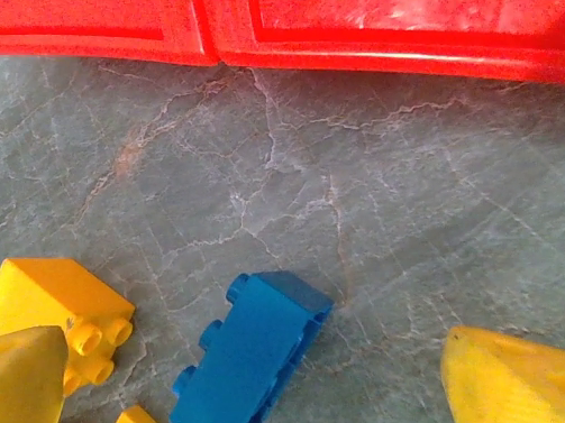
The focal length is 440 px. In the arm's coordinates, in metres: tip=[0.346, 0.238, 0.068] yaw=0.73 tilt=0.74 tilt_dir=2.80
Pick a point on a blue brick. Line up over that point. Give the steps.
Blue brick: pixel (246, 376)
Where the gripper would land: (288, 334)
Error right in the picture ≈ -0.011 m
Error up in the picture ≈ -0.011 m
Picture right, in the arm's axes = (cos(yaw), sin(yaw)) = (cos(0.73), sin(0.73)) = (0.745, 0.667)
Picture up, in the arm's axes = (-sin(yaw), cos(yaw)) = (-0.667, 0.745)
Move = error right × picture right + error up × picture up = -0.011 × (0.745, 0.667) + (-0.011) × (-0.667, 0.745) = (-0.001, -0.016) m
Goal = tip + move = (0.346, 0.238) + (-0.001, -0.016) = (0.345, 0.222) m
Length of the move = √((-0.001)² + (-0.016)²) = 0.016 m
Lined up before moving (within 0.02 m)? 0.016 < 0.02, so yes
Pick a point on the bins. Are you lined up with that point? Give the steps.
Bins: pixel (395, 8)
Where the gripper would land: (288, 334)
Error right in the picture ≈ 0.032 m
Error up in the picture ≈ 0.079 m
Picture right, in the arm's axes = (cos(yaw), sin(yaw)) = (cos(0.73), sin(0.73)) = (0.745, 0.667)
Picture up, in the arm's axes = (-sin(yaw), cos(yaw)) = (-0.667, 0.745)
Move = error right × picture right + error up × picture up = 0.032 × (0.745, 0.667) + 0.079 × (-0.667, 0.745) = (-0.029, 0.080) m
Goal = tip + move = (0.346, 0.238) + (-0.029, 0.080) = (0.317, 0.318) m
Length of the move = √((-0.029)² + 0.080²) = 0.085 m
Lined up (within 0.02 m)? 0.085 ≥ 0.02, so no
